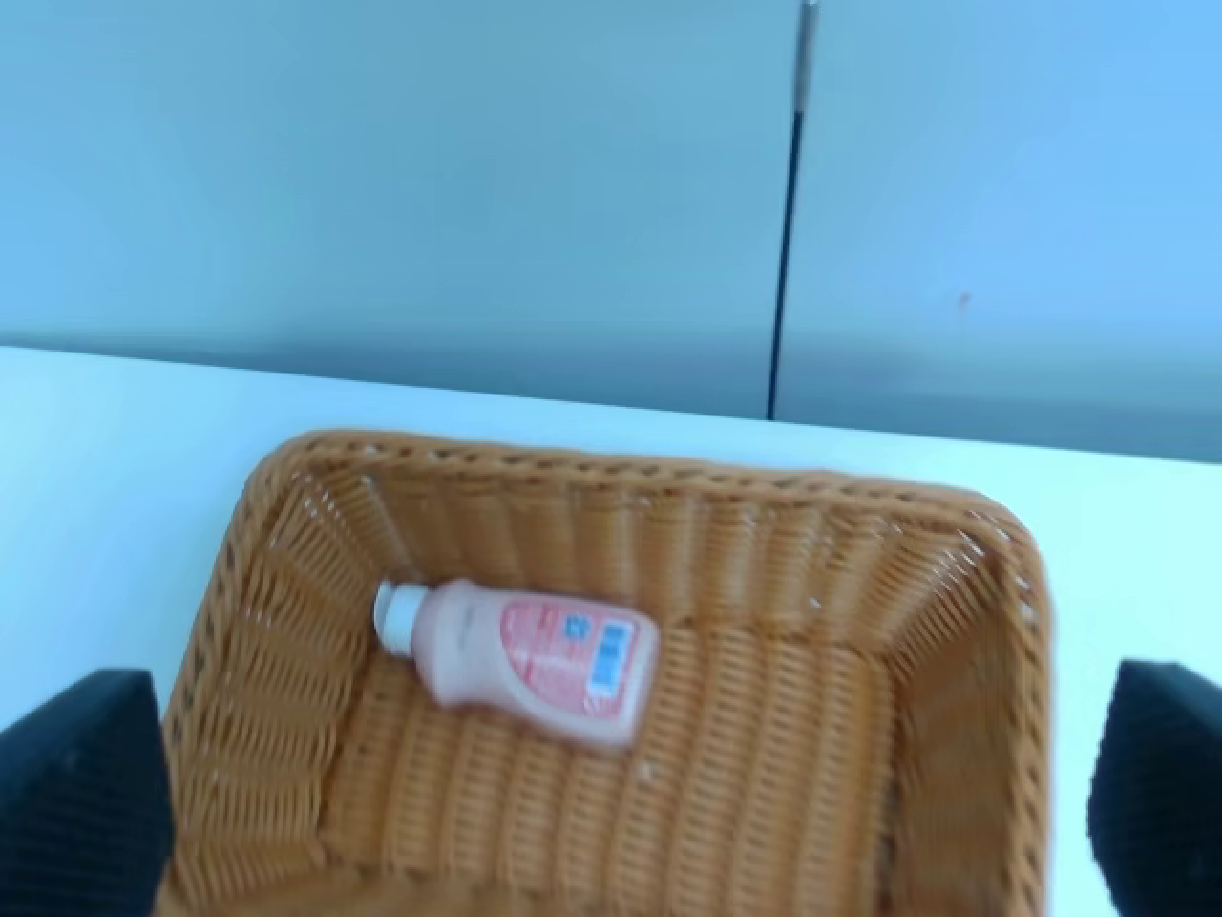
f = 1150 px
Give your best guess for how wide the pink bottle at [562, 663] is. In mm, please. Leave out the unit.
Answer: 45
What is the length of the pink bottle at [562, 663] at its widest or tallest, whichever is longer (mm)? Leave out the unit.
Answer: 112
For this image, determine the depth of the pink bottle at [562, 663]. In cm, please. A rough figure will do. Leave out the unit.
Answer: 44
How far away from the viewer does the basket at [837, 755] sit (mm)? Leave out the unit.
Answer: 449
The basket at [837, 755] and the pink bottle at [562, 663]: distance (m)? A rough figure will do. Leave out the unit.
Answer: 0.11
